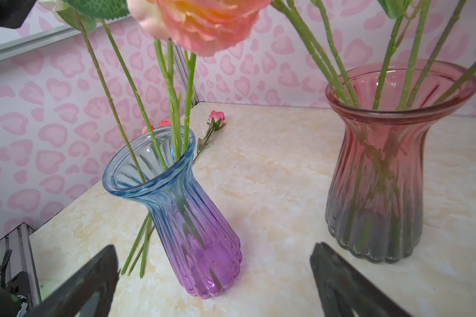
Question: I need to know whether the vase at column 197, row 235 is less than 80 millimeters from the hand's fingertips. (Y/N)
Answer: N

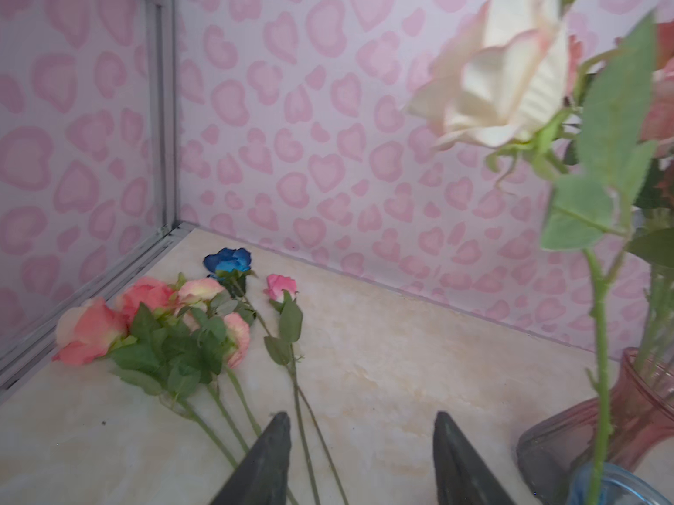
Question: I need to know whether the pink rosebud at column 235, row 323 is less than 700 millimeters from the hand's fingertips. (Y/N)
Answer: Y

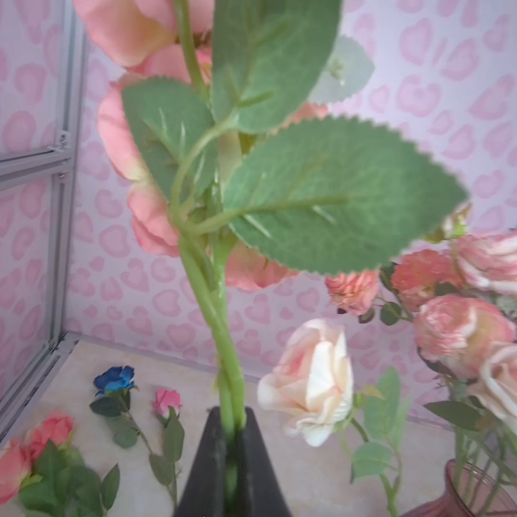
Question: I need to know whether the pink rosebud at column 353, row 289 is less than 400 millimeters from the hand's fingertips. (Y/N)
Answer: Y

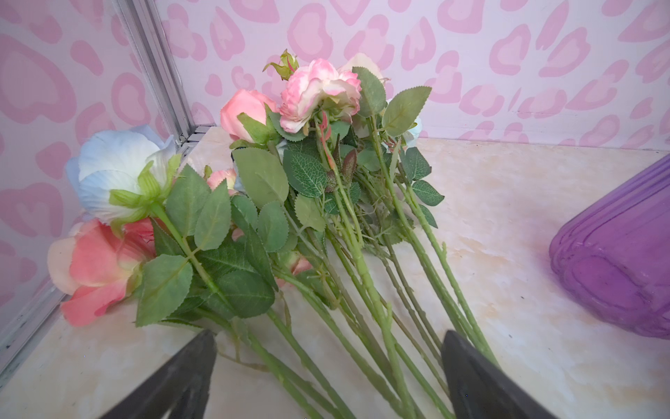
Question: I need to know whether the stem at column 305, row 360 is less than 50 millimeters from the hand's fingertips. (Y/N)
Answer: N

